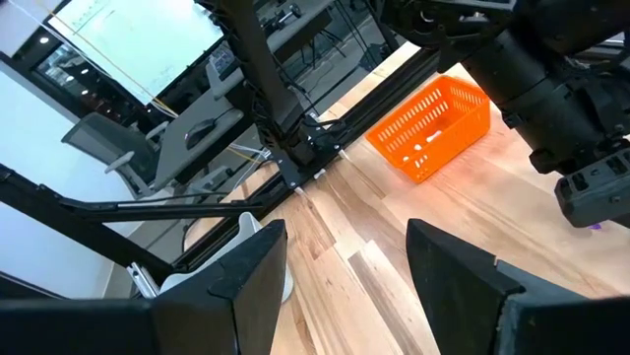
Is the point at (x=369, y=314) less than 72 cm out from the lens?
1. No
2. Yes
2
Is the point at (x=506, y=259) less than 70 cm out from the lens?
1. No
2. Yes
2
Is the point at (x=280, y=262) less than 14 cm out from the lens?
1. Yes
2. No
1
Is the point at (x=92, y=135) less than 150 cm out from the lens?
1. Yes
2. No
2
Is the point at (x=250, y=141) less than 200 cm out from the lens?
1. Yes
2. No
2
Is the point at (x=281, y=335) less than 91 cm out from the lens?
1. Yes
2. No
1
